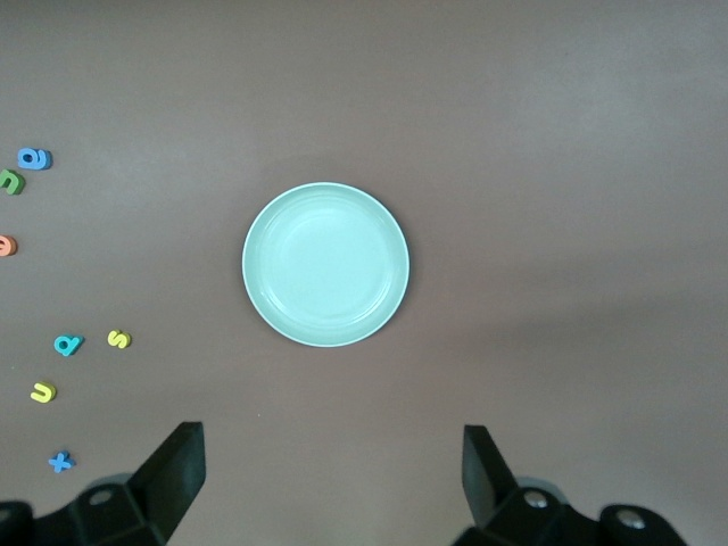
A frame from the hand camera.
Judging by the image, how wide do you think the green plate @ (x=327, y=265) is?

Around 20.1 centimetres across.

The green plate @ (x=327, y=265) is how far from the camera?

I'd estimate 54.6 centimetres.

